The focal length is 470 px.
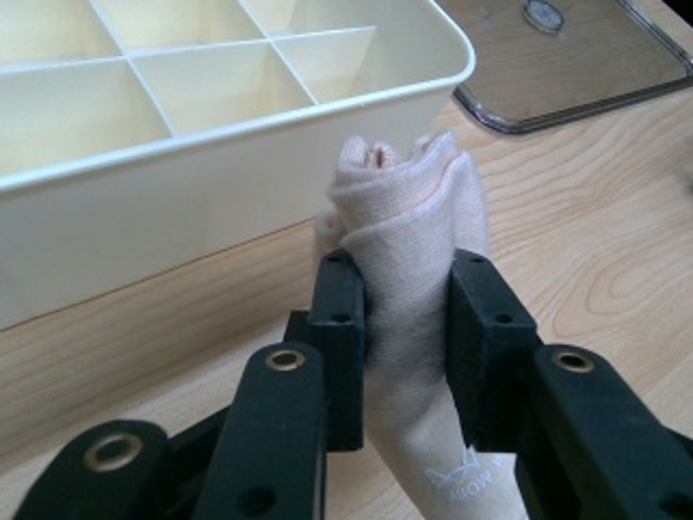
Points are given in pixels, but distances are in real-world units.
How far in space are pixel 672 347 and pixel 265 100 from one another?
241 millimetres

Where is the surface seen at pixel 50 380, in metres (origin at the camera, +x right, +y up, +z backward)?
(-0.096, -0.039, -0.153)

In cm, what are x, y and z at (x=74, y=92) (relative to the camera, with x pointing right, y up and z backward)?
(-9.3, 5.8, -16.1)

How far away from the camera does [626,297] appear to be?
0.250m

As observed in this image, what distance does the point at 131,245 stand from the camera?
14.8 cm

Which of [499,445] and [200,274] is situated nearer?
[499,445]

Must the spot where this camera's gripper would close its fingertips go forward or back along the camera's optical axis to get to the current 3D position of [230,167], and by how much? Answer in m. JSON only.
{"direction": "forward", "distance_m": 0.026}

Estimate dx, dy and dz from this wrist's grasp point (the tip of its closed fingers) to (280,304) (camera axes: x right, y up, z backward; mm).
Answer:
(-39, -11, -77)

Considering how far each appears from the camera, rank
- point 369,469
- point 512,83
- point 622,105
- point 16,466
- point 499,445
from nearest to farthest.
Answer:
point 499,445 < point 16,466 < point 369,469 < point 512,83 < point 622,105

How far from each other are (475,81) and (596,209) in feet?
0.375

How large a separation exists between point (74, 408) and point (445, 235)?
132 millimetres

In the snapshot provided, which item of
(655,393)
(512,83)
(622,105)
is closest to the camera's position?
(655,393)

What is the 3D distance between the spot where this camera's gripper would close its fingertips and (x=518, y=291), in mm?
139

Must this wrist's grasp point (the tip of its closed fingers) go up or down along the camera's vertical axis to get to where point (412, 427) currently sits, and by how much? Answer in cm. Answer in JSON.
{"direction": "down", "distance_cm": 2.8}

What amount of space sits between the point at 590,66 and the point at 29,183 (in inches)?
15.77

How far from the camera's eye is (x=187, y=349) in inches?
6.71

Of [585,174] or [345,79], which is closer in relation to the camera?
[345,79]

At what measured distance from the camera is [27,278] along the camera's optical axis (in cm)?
13.3

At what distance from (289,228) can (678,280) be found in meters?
0.231

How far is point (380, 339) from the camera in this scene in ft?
0.310

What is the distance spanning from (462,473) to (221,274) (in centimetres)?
12.6

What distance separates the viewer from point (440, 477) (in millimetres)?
93

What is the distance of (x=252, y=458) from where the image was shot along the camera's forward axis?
0.052 metres

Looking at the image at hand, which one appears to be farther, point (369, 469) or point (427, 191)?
point (369, 469)

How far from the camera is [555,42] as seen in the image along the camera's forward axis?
373mm

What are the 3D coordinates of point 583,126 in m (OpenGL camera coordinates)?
(0.166, 0.093, -0.323)

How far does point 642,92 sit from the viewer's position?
367 mm
